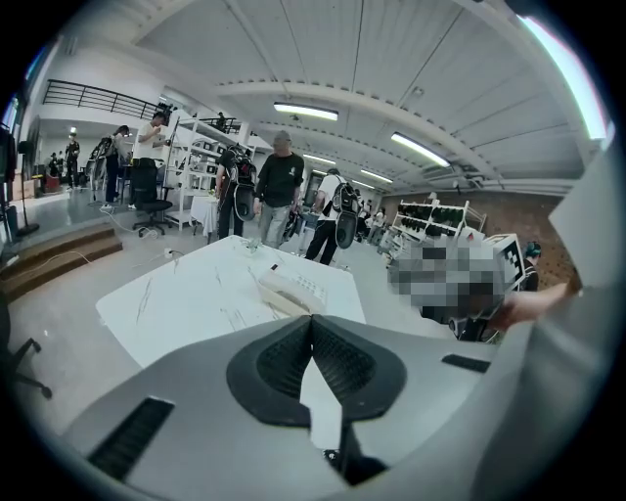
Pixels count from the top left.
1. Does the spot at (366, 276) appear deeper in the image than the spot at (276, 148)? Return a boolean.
true
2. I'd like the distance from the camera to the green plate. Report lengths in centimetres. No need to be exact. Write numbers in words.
no green plate visible
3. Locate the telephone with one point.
(290, 291)
